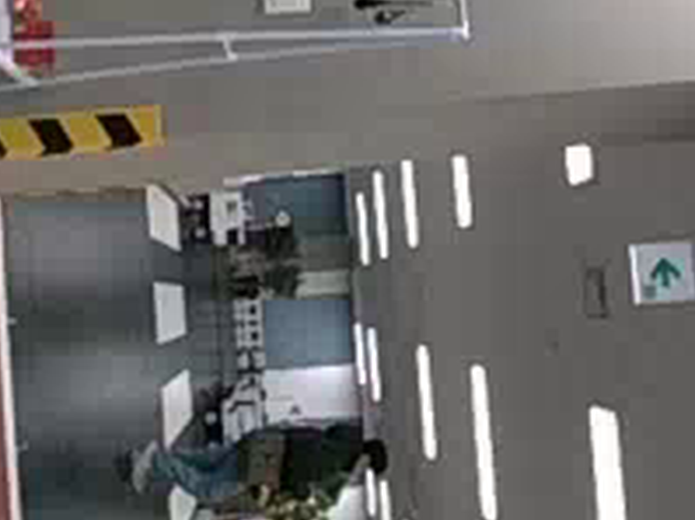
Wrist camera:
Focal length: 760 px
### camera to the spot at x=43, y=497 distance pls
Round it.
Around 10 ft.

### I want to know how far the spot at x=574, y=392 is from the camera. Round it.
Maybe 15 ft.

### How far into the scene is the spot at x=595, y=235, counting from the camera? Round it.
The depth is 13 ft.

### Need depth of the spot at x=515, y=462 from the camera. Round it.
About 19 ft from the camera.

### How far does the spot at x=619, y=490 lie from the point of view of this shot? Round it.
Estimated at 13 ft.

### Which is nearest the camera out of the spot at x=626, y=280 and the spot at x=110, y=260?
I'd say the spot at x=626, y=280.

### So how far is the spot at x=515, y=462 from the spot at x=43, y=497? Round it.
Just about 12 ft.

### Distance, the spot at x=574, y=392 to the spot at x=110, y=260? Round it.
It comes to 10 ft.

